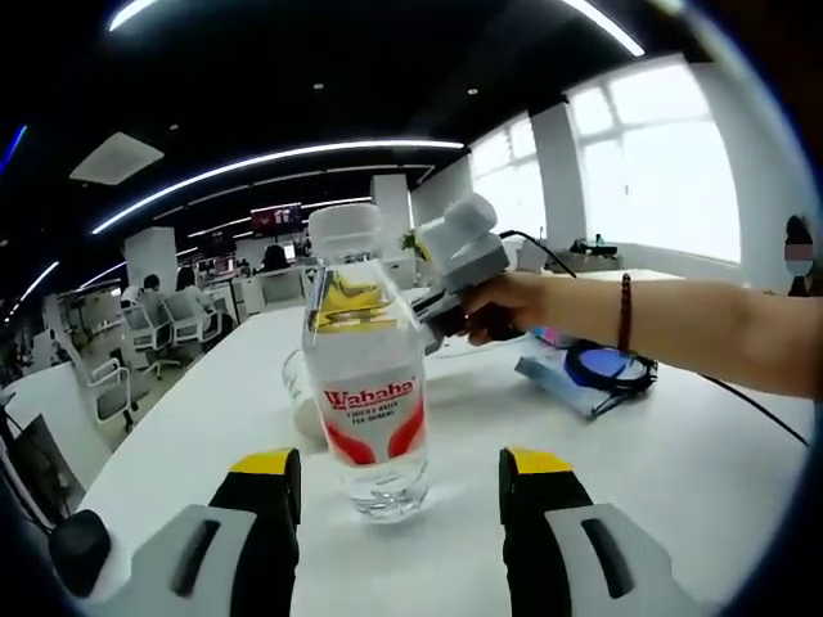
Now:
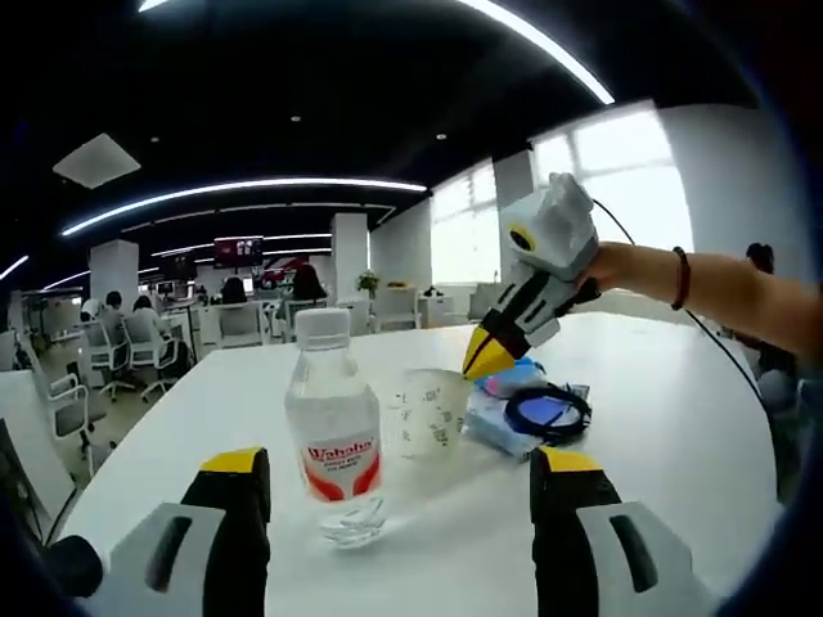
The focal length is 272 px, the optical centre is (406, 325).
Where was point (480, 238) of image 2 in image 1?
[523, 192]
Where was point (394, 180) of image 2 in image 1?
[428, 139]
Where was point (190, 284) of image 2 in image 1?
[230, 257]
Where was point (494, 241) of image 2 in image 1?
[538, 195]
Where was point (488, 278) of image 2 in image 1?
[534, 233]
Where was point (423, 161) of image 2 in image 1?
[456, 118]
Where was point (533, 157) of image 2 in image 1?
[569, 110]
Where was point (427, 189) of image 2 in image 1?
[464, 146]
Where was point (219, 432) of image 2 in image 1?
[250, 393]
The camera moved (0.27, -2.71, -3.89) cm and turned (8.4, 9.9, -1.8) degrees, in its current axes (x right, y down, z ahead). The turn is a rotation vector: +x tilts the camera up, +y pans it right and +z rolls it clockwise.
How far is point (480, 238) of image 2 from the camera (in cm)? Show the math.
Match in image 1: (523, 192)
Lens distortion: too large to triangulate
Estimated depth ≈ 385.4 cm
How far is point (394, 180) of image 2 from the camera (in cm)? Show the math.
Match in image 1: (428, 139)
Lens distortion: too large to triangulate
Estimated depth ≈ 446.1 cm
